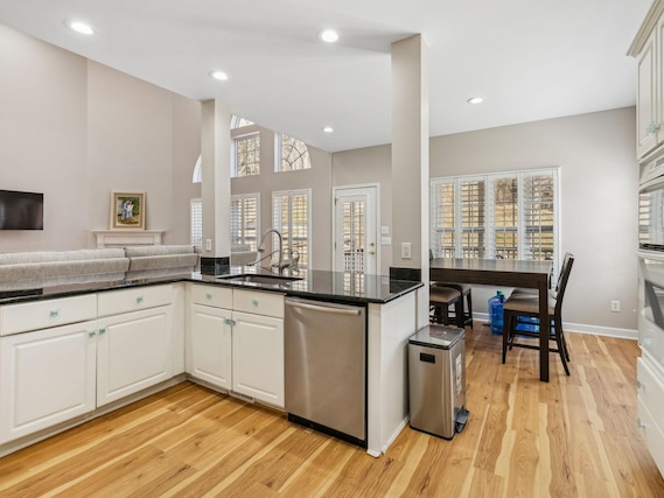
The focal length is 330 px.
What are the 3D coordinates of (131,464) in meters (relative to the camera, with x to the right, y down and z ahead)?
(-1.03, 1.11, 1.76)

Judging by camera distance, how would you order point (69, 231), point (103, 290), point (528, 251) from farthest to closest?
1. point (69, 231)
2. point (528, 251)
3. point (103, 290)

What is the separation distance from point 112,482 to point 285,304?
1166 mm

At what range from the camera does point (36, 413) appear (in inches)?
74.5

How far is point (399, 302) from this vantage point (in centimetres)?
200

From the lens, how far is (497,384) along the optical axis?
2.62 metres

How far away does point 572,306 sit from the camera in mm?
3871

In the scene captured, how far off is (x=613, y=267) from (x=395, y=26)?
355 centimetres

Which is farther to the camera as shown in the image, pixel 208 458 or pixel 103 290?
pixel 103 290

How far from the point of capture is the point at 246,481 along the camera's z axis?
163 centimetres

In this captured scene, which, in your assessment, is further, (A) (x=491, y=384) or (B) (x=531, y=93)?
(B) (x=531, y=93)

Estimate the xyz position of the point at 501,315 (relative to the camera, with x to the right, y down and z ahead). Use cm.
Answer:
(200, 78, 387)

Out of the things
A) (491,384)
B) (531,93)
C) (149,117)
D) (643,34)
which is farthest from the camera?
(149,117)

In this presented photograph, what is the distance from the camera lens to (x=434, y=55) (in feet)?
8.25

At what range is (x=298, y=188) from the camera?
6063 millimetres

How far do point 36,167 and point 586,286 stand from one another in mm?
8589

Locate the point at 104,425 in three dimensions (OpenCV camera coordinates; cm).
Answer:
(-140, 109, 212)

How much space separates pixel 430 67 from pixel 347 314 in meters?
2.17

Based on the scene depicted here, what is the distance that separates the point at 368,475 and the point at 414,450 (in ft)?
1.07

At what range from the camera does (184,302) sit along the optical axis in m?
2.64

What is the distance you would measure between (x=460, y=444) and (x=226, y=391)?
1.63 m

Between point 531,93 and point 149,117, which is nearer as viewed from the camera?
point 531,93

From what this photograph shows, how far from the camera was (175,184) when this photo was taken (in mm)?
7680
